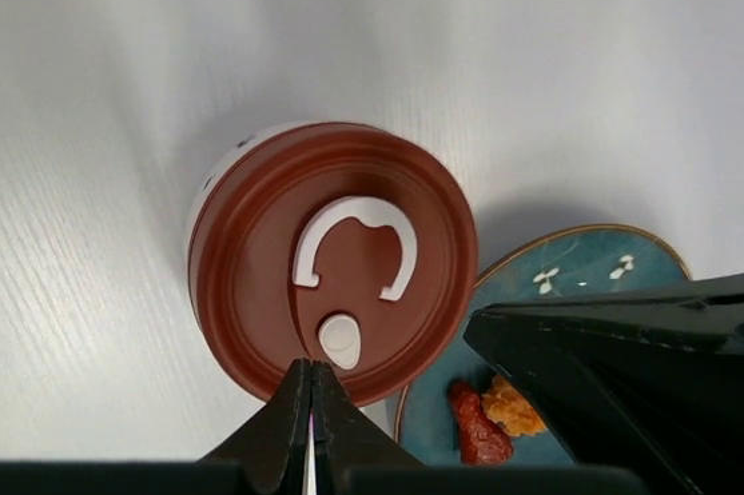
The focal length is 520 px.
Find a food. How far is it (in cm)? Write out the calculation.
Pixel: (504, 406)
Endpoints: (489, 391), (532, 434)
Size in pixels = √((532 − 489)² + (434 − 391)²) = 61 px
True size ≈ 3.3 cm
Distance from the camera = focal length × true size ÷ size in pixels = 520 × 3.3 ÷ 61 = 28.1 cm
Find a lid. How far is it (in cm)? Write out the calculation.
Pixel: (333, 254)
Endpoints: (190, 253), (474, 272)
Size in pixels = √((474 − 190)² + (272 − 253)²) = 285 px
True size ≈ 11.1 cm
Distance from the camera = focal length × true size ÷ size in pixels = 520 × 11.1 ÷ 285 = 20.3 cm
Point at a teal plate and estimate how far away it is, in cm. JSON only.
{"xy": [593, 259], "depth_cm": 28.9}
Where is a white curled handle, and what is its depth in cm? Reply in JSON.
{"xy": [374, 212], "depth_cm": 18.7}
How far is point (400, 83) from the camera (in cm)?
23.8
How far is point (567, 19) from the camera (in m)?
0.252
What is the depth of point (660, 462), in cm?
11.8
